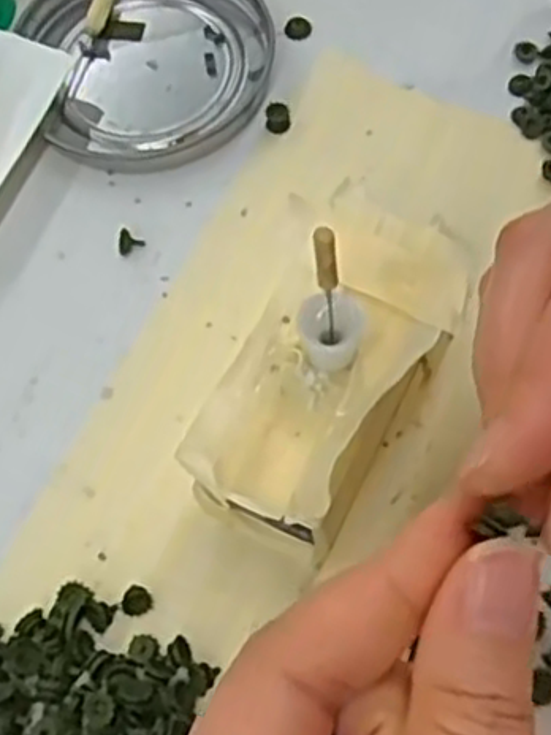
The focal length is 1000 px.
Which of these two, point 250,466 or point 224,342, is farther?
point 224,342

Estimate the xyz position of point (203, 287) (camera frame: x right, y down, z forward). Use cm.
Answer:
(-2.0, -2.2, 27.7)

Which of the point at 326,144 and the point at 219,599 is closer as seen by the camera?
the point at 219,599

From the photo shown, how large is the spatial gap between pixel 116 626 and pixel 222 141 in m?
0.138

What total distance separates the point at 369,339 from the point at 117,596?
85mm

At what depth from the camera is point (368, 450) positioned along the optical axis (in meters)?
0.254

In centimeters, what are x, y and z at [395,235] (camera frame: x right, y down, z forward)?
(2.9, -3.2, 24.0)

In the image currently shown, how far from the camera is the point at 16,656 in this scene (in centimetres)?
23.8

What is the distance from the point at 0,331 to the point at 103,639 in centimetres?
8.7

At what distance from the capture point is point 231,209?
0.285 metres

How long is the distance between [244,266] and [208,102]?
0.190 feet

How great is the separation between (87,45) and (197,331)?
0.107 meters

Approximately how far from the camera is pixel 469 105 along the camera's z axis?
294mm

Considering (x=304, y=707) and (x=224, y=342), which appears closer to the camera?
(x=304, y=707)

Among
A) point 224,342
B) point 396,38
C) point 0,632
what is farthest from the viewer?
point 396,38

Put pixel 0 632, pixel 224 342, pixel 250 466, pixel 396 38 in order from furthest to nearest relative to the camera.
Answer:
pixel 396 38 > pixel 224 342 > pixel 0 632 > pixel 250 466

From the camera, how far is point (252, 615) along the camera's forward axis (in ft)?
0.794

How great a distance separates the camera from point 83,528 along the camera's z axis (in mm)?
253

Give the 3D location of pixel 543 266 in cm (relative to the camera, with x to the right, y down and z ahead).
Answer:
(4.9, -1.8, 17.7)

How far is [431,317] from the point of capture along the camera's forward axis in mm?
231

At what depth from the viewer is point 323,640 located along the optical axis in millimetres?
159

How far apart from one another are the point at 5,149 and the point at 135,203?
0.126 ft

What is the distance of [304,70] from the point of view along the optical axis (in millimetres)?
304
